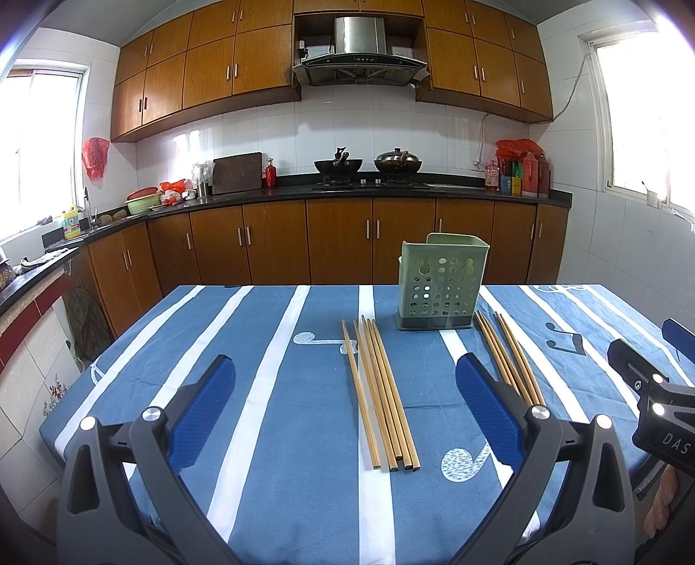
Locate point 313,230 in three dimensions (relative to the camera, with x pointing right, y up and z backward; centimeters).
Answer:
(-19.0, 30.5, -150.9)

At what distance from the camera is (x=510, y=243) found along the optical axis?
155.8cm

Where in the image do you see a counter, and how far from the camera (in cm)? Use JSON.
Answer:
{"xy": [348, 191], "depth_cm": 142.8}

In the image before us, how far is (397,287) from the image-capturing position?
1.844ft

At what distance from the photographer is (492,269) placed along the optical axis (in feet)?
5.366

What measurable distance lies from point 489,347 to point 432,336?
0.306 ft

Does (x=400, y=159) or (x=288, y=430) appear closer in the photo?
(x=288, y=430)

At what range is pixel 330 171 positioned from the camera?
158.3 cm

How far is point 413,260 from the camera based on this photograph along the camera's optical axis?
36.5 cm

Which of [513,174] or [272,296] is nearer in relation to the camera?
[272,296]

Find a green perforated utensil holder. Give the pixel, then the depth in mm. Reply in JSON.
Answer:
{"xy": [441, 285], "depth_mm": 382}

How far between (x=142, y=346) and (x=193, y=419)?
417 millimetres

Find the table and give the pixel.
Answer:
(217,348)

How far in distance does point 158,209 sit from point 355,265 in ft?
4.902

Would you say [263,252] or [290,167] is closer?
[263,252]

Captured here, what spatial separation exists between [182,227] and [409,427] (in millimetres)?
1730

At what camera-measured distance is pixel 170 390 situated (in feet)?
0.904

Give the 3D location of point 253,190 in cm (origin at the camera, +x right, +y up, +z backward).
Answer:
(-68.6, 68.4, -178.7)

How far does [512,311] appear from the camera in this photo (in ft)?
1.486

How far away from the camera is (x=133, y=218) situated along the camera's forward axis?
51.05 inches
